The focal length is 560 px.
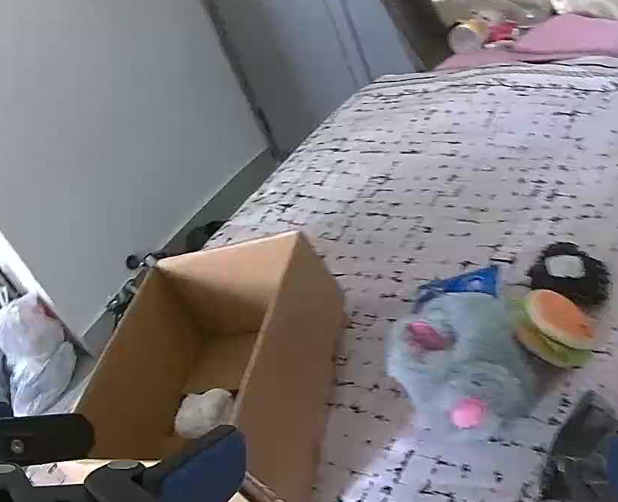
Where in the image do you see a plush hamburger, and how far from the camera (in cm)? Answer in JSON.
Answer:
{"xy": [558, 330], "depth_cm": 30.1}

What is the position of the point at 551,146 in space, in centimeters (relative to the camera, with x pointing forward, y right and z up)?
(54.5, 24.9, 11.4)

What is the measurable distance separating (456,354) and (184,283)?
0.894ft

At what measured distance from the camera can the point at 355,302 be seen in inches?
19.08

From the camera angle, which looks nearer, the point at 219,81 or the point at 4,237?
the point at 4,237

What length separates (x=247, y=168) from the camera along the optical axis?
1.924 meters

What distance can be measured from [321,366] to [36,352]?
127.8 cm

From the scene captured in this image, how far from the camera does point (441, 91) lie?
28.68 inches

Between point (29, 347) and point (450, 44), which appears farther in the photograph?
point (29, 347)

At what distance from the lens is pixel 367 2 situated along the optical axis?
139.5 cm

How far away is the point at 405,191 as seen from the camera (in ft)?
1.943

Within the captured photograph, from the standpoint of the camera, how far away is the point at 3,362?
145.6 centimetres

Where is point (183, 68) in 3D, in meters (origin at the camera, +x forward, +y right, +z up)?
(1.697, -0.413, 0.574)

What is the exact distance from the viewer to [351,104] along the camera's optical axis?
2.723 ft

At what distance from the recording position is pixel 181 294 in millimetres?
502

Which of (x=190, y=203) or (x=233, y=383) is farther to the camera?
(x=190, y=203)

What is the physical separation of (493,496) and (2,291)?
4.852 ft

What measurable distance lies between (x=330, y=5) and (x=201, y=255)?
1.220 meters
